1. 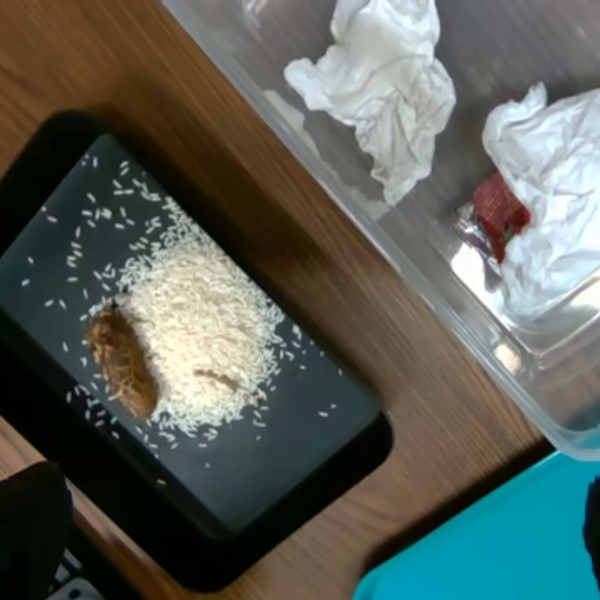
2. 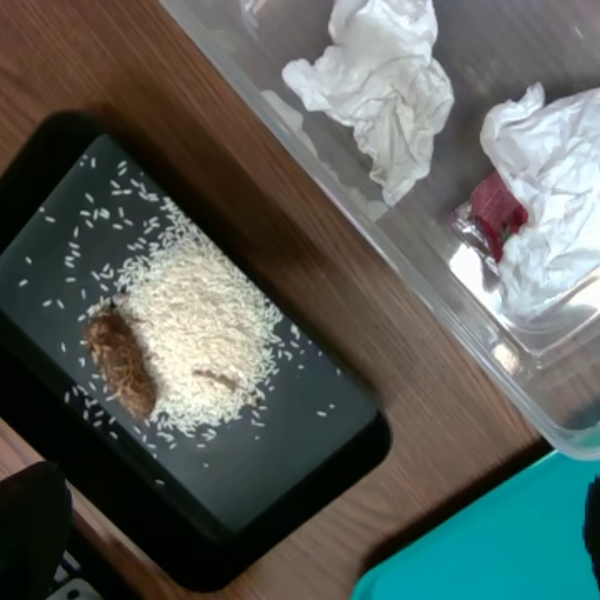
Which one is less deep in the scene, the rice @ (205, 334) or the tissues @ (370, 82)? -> tissues
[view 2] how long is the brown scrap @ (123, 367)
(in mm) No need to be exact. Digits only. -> 72
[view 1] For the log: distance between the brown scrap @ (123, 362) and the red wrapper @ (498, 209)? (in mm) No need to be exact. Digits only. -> 244
